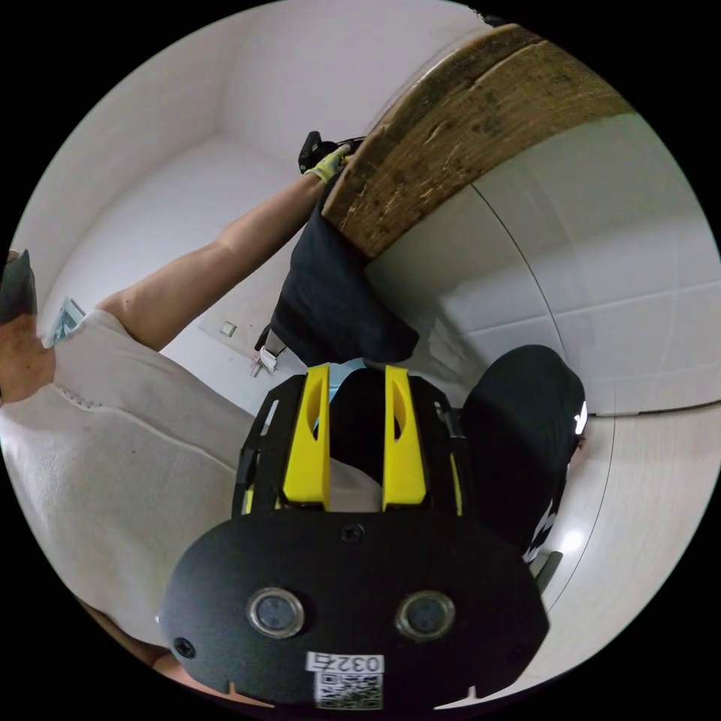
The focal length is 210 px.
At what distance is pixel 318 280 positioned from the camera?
24.9cm

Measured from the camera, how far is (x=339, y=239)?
19.6 cm

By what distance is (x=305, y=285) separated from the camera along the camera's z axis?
0.272m
